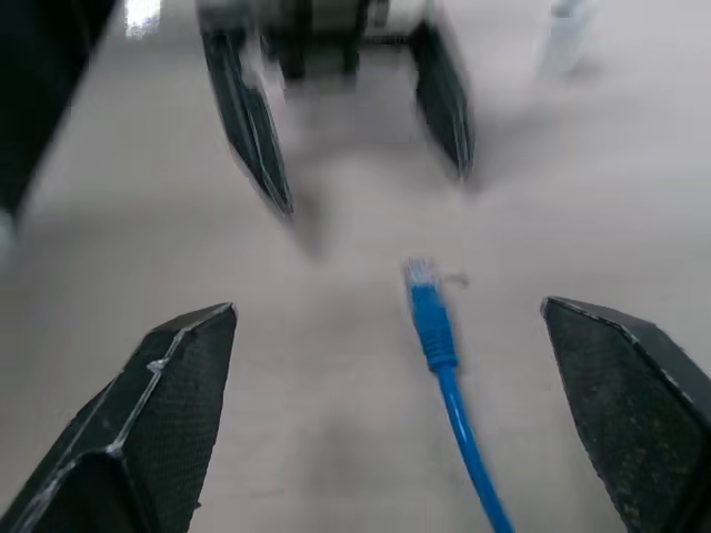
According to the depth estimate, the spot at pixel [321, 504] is 10.9 centimeters from the camera.
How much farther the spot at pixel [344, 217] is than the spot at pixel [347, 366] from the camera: 3.6 centimeters.
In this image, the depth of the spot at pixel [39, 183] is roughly 19.5 centimeters.
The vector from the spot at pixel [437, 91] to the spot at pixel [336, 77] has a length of 4.8 centimeters.
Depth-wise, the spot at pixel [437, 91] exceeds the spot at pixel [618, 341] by 10.3 centimeters.
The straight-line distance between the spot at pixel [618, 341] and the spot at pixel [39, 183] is 22.6 centimeters.
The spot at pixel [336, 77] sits 19.6 centimeters from the camera.
